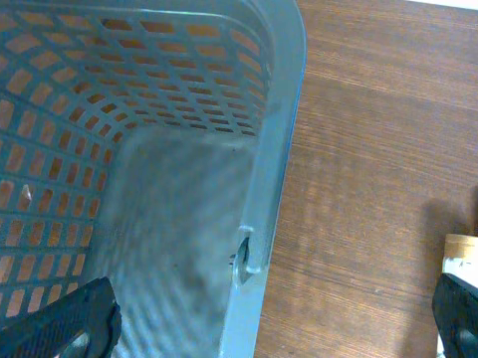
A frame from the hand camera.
What depth does the camera see the grey plastic shopping basket seen at 128,95 at? Use mm. No need to be exact.
Answer:
The depth is 362 mm.
Is the grey plastic shopping basket seen at 128,95 left or right of the robot hand?
Answer:
left
